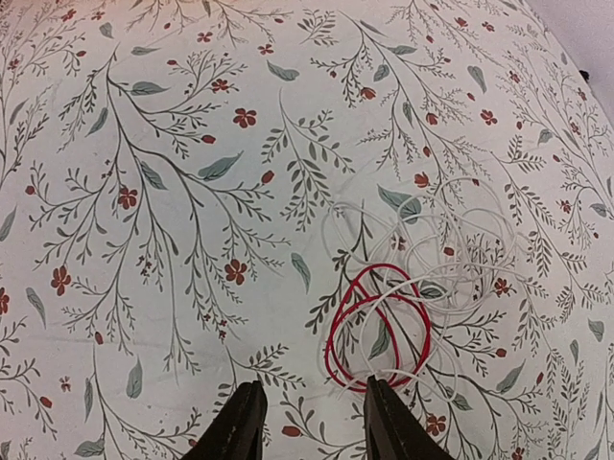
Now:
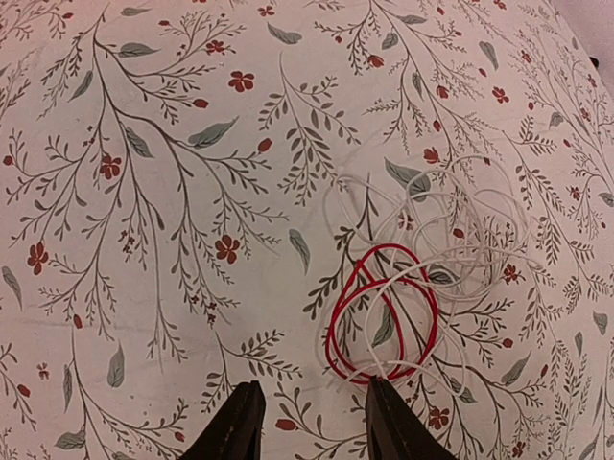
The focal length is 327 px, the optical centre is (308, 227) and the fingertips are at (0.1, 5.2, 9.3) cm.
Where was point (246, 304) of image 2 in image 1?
[253, 321]
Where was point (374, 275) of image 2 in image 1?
[369, 293]
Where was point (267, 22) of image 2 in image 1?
[266, 60]
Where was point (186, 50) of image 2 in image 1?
[193, 88]
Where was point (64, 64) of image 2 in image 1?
[80, 101]
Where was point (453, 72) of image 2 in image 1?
[442, 98]
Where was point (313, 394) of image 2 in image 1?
[315, 402]
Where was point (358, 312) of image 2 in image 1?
[355, 327]
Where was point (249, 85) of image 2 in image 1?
[252, 121]
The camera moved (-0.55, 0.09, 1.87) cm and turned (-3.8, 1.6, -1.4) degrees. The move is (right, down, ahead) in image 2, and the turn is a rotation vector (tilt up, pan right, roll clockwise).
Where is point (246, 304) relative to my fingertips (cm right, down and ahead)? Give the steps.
Same point in image 1: (253, 321)
Lens distortion: small
Corrected for the turn = (253, 321) rotated by (3.8, -1.6, 1.4) degrees = (243, 297)
Parallax in y = 297 - 304 = -7 px, too small to triangulate
Depth by eye: about 16.5 cm
Right of the camera = (x - centre x) * depth / focal length = (246 - 308) * 16.5 / 327 = -3.1 cm
Down from the camera = (y - centre y) * depth / focal length = (304 - 227) * 16.5 / 327 = 3.9 cm
Offset = (right, down, depth) - fingertips = (-3.1, 3.9, 16.5) - (0.1, 5.2, 9.3) = (-3.2, -1.3, 7.2) cm
Would closing now pinch that exact spot? no
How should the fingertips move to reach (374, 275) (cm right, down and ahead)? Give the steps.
Same point in image 1: (369, 293)
Lens distortion: small
Corrected for the turn = (369, 293) rotated by (3.8, -1.6, 1.4) degrees = (358, 272)
Parallax in x = 358 - 374 = -16 px
Pixels from centre = 358 - 308 = 50 px
Depth = (focal length * move right - pixels from centre * move ahead) / parallax = (327 * (-0.55) - 50 * 1.87) / (-16) = (-179.85 - 93.5) / (-16) = -273.35 / (-16) = 17.1 cm
Right of the camera = (x - centre x) * depth / focal length = (374 - 308) * 17.1 / 327 = 3.5 cm
Down from the camera = (y - centre y) * depth / focal length = (275 - 227) * 17.1 / 327 = 2.5 cm
Offset = (right, down, depth) - fingertips = (3.5, 2.5, 17.1) - (0.1, 5.2, 9.3) = (3.4, -2.7, 7.8) cm
Would closing now pinch that exact spot? no
